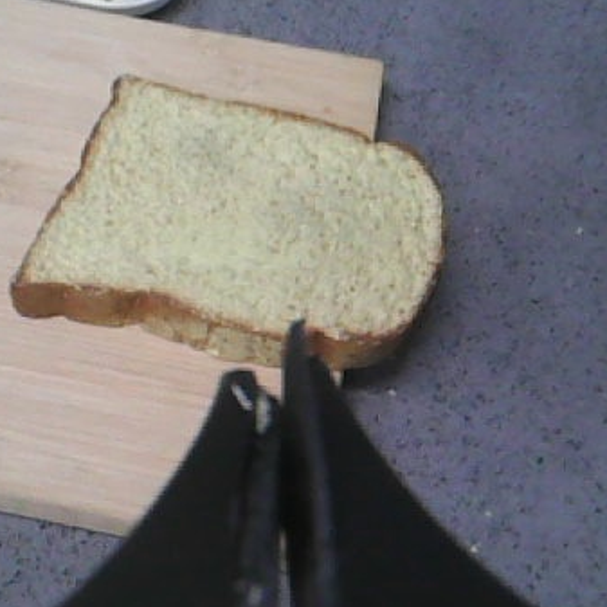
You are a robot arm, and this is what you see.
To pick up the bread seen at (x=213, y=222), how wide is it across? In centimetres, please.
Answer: About 13.9 centimetres, judging by the image.
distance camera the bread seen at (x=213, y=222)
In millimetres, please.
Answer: That's 327 millimetres.
